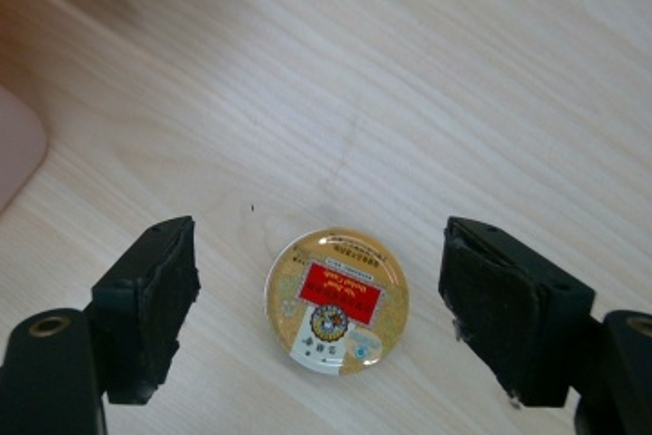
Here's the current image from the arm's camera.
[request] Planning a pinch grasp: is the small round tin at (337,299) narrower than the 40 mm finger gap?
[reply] no
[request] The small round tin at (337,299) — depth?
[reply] 189 mm
